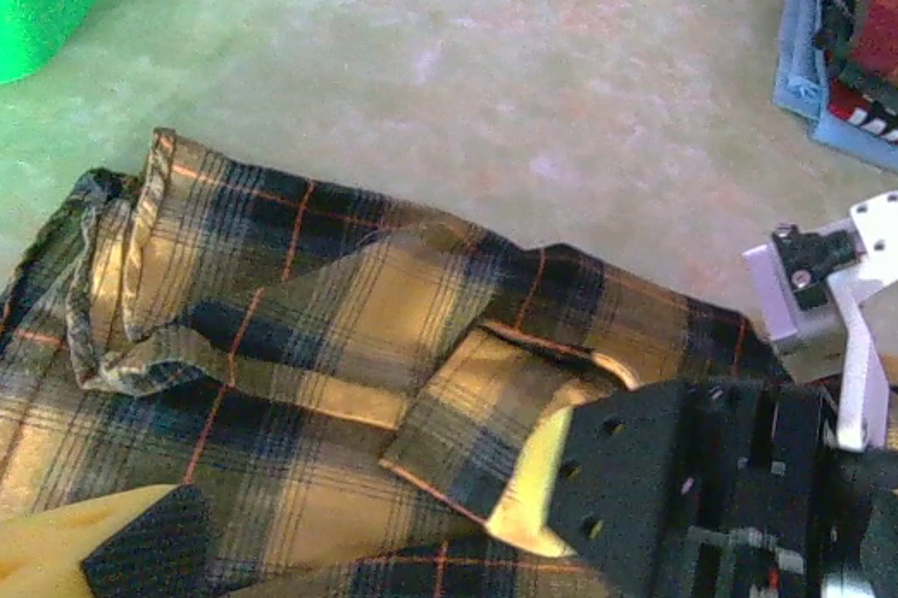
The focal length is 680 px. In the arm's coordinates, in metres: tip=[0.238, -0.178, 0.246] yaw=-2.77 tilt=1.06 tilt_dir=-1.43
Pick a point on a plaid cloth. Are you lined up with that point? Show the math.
Plaid cloth: at (340, 357)
Where the gripper would land if it went straight down: (335, 583)
Offset right in the picture ≈ -0.013 m
Offset up in the picture ≈ 0.094 m
Picture right, in the arm's axes = (cos(yaw), sin(yaw)) = (cos(-2.77), sin(-2.77)) = (-0.932, -0.363)
Picture up, in the arm's axes = (-sin(yaw), cos(yaw)) = (0.363, -0.932)
Move = offset right × picture right + offset up × picture up = -0.013 × (-0.932, -0.363) + 0.094 × (0.363, -0.932) = (0.046, -0.083) m
Goal = tip + move = (0.238, -0.178) + (0.046, -0.083) = (0.284, -0.261) m
Length of the move = √(0.046² + (-0.083)²) = 0.095 m
Lined up (within 0.02 m)? 0.095 ≥ 0.02, so no
